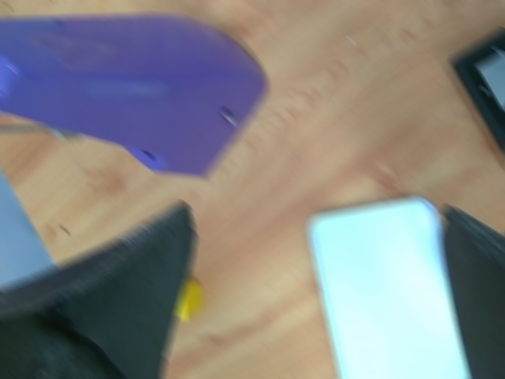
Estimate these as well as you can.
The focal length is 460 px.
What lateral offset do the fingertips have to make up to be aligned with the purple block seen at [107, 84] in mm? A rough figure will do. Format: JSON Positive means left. {"left_mm": 114}
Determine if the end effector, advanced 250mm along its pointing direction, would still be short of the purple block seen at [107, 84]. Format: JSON {"estimate": false}
